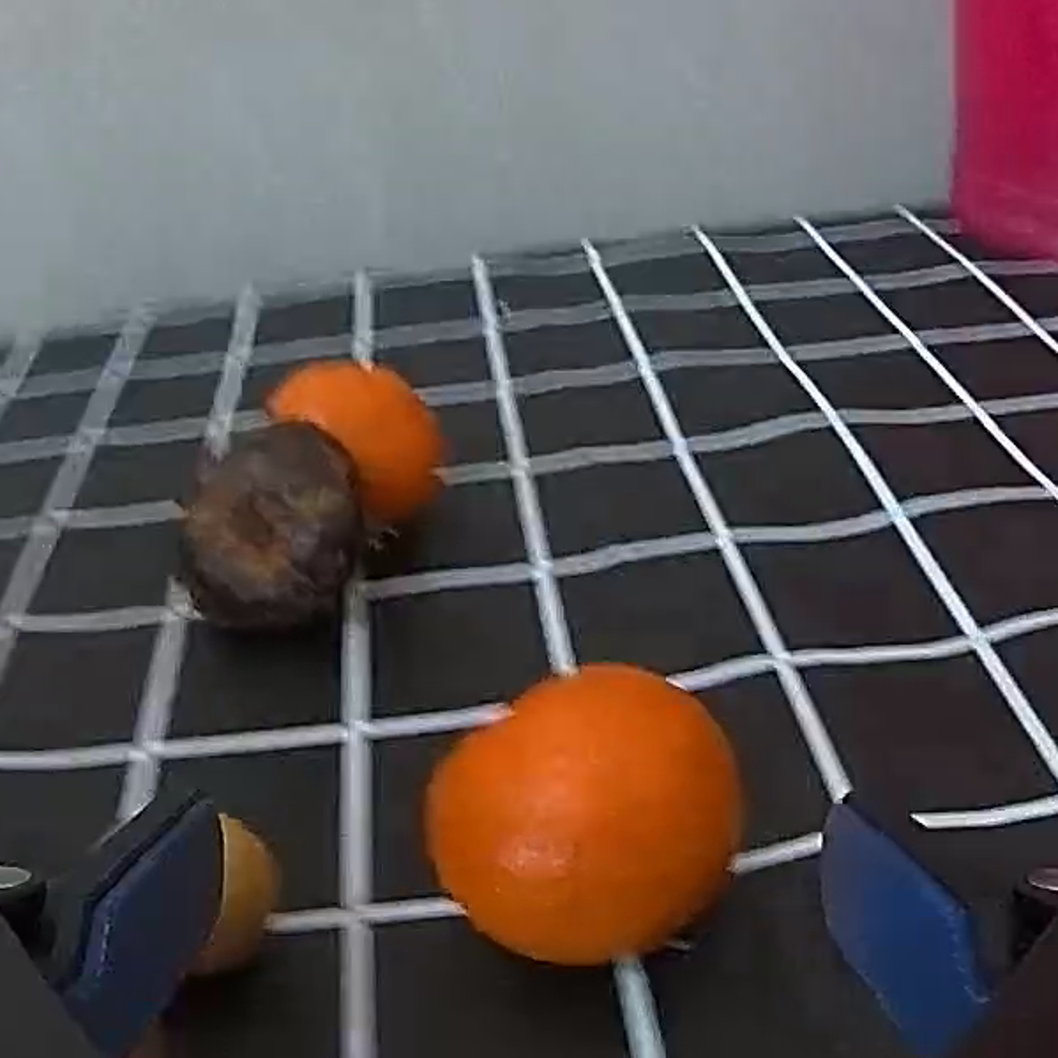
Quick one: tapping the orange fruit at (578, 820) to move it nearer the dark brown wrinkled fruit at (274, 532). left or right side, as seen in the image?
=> right
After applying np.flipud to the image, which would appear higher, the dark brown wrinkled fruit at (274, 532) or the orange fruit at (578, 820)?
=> the orange fruit
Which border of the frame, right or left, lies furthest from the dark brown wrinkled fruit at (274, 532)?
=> right
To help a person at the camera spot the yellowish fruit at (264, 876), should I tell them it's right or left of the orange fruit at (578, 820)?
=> left
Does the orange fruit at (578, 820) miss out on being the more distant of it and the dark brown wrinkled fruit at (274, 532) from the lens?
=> yes
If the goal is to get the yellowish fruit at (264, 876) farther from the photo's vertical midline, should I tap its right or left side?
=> right
